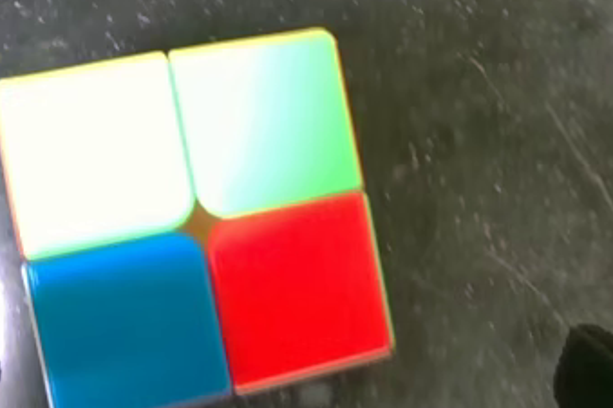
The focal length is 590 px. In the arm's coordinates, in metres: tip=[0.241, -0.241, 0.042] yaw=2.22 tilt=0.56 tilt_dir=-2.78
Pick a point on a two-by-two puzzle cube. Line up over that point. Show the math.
Two-by-two puzzle cube: pixel (190, 224)
Spot straight below the gripper: (279, 329)
Gap right in the picture ≈ -0.015 m
Gap up in the picture ≈ 0.019 m
Picture right, in the arm's axes = (cos(yaw), sin(yaw)) = (cos(2.22), sin(2.22)) = (-0.605, 0.797)
Picture up, in the arm's axes = (-sin(yaw), cos(yaw)) = (-0.797, -0.605)
Move = gap right × picture right + gap up × picture up = -0.015 × (-0.605, 0.797) + 0.019 × (-0.797, -0.605) = (-0.006, -0.023) m
Goal = tip + move = (0.241, -0.241) + (-0.006, -0.023) = (0.235, -0.264) m
Length of the move = √((-0.006)² + (-0.023)²) = 0.024 m
Lined up already (within 0.02 m)? 0.024 ≥ 0.02, so no
